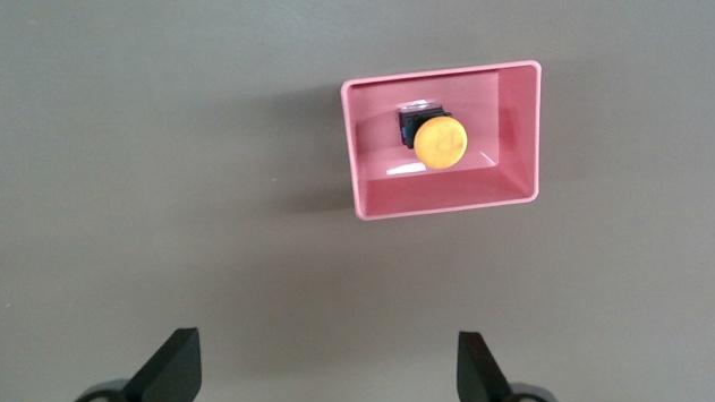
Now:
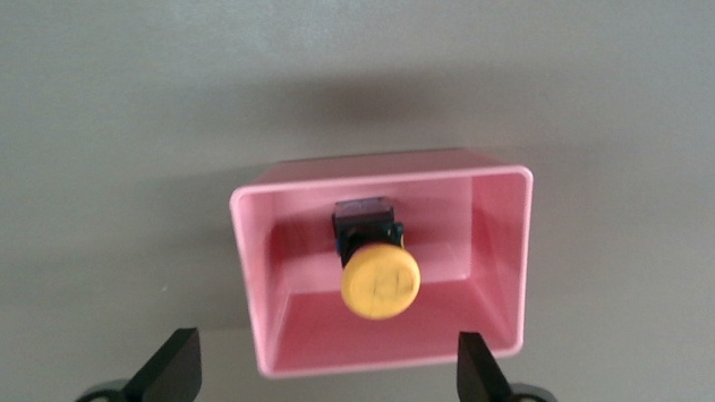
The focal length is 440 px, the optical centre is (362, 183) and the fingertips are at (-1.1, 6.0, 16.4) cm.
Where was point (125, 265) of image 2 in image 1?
[247, 163]
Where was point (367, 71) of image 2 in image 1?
[421, 9]
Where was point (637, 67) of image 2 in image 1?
out of view
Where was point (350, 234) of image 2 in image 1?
[415, 119]
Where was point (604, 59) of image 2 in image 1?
out of view
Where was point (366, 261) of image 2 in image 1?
[432, 126]
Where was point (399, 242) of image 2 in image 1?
[451, 117]
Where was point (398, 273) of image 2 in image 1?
[452, 134]
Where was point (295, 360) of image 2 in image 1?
[380, 209]
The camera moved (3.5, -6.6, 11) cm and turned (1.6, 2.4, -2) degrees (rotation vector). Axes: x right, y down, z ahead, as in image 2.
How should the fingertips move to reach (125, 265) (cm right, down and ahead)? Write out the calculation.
Same point in image 1: (247, 163)
Lens distortion: small
With the camera's turn undone = (247, 163) rotated by (-1.6, -2.4, 2) degrees = (228, 171)
Parallax in x = 228 - 125 = 103 px
Pixels from centre = 228 - 362 = -134 px
Depth = (focal length × move right - pixels from centre × move ahead) / parallax = (440 × 3.5 - (-134) × 11) / 103 = (1540 - (-1474)) / 103 = 3014 / 103 = 29.3 cm
Right of the camera ≈ -16.0 cm
Down from the camera ≈ 5.5 cm
Offset = (right, down, depth) - fingertips = (-16.0, 5.5, 29.3) - (-1.1, 6.0, 16.4) = (-14.9, -0.5, 12.9) cm
Between the fingers? no
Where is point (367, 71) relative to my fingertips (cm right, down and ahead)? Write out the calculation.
Same point in image 1: (421, 9)
Lens distortion: small
With the camera's turn undone = (421, 9) rotated by (-1.6, -2.4, 2) degrees = (408, 26)
Parallax in y = 26 - 71 = -45 px
Pixels from centre = 26 - 183 = -157 px
Depth = (focal length × move down - pixels from centre × move ahead) / parallax = (440 × (-6.6) - (-157) × 11) / (-45) = (-2904 - (-1727)) / (-45) = -1177 / (-45) = 26.2 cm
Right of the camera = (x - centre x) × depth / focal length = (367 - 362) × 26.2 / 440 = 0.3 cm
Down from the camera = (y - centre y) × depth / focal length = (71 - 183) × 26.2 / 440 = -6.7 cm
Offset = (right, down, depth) - fingertips = (0.3, -6.7, 26.2) - (-1.1, 6.0, 16.4) = (1.4, -12.7, 9.8) cm
Between the fingers? no
